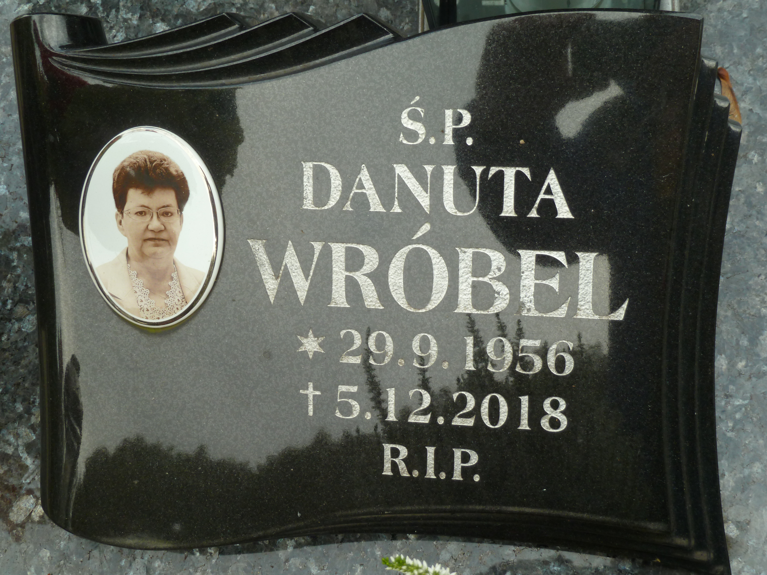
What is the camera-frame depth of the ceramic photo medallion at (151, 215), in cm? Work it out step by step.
Edges: (154, 127), (154, 329)
Actual size parallel to the image plane ~ 11.8 cm
Size in the image = 329 - 127 = 202 px
Focal length ~ 1150 px
Distance = focal length * actual size / size in the image = 1150 * 11.8 / 202 = 67.2 cm
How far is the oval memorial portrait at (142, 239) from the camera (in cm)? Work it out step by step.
Edges: (151, 127), (151, 328)
Actual size parallel to the image plane ~ 11.8 cm
Size in the image = 328 - 127 = 201 px
Distance = focal length * actual size / size in the image = 1150 * 11.8 / 201 = 67.5 cm
